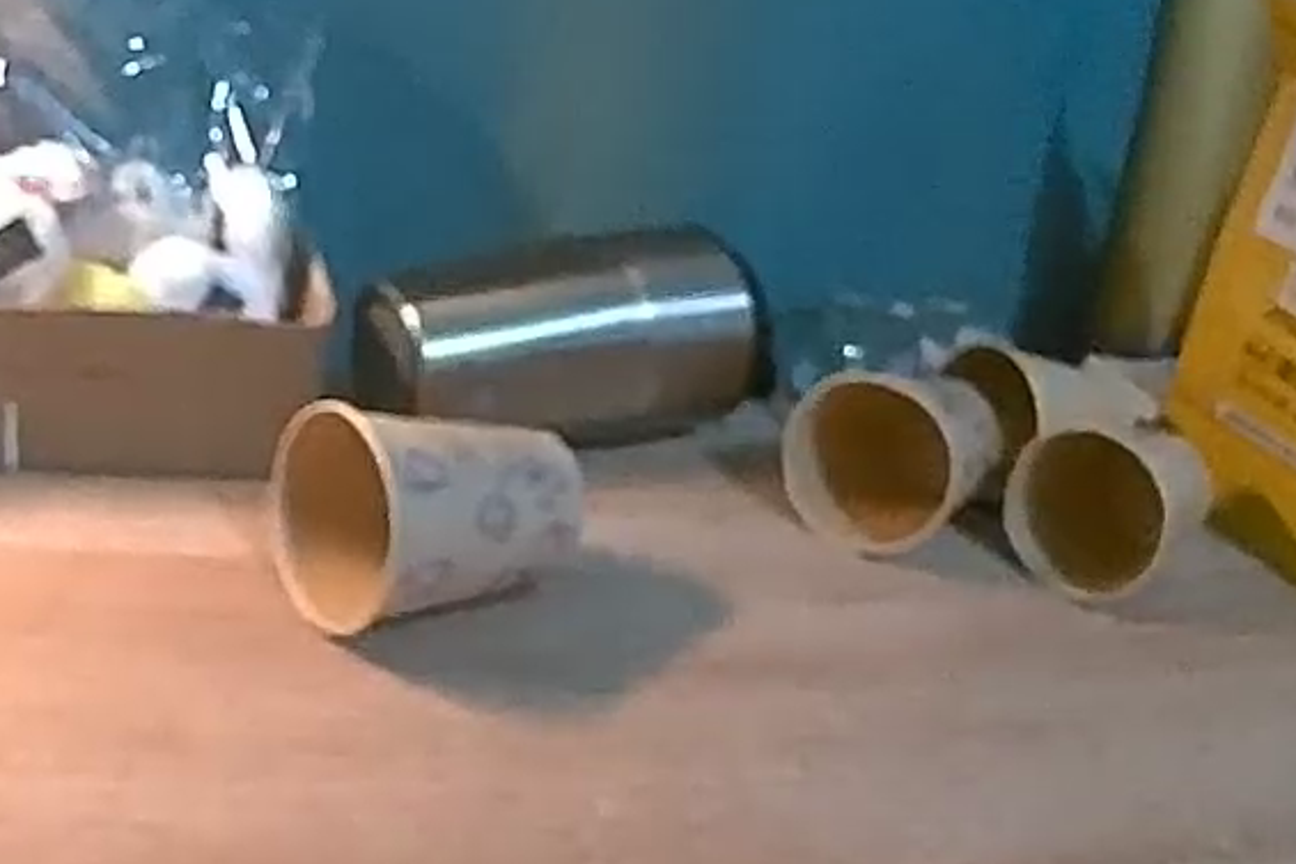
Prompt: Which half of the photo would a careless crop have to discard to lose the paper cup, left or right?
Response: left

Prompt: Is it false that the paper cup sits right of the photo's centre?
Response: yes

